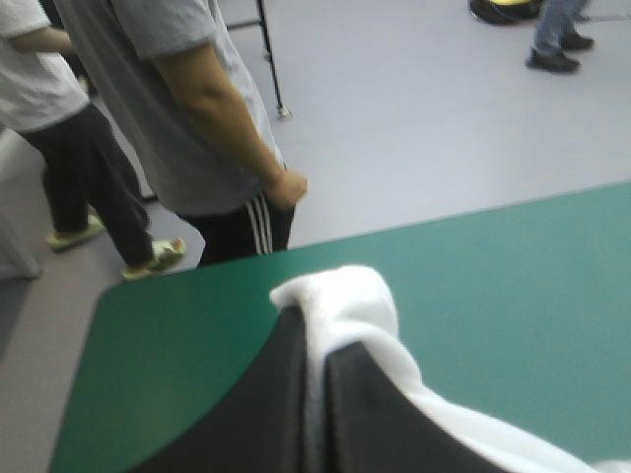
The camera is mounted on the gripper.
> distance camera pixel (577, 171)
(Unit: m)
2.24 meters
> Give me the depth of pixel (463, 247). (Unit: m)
0.78 meters
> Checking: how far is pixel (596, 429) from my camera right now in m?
0.55 meters
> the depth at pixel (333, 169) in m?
2.53 meters
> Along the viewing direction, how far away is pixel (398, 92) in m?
3.07 meters
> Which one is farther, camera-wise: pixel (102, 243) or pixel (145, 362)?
Pixel (102, 243)
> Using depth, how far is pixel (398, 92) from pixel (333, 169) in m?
0.88 meters
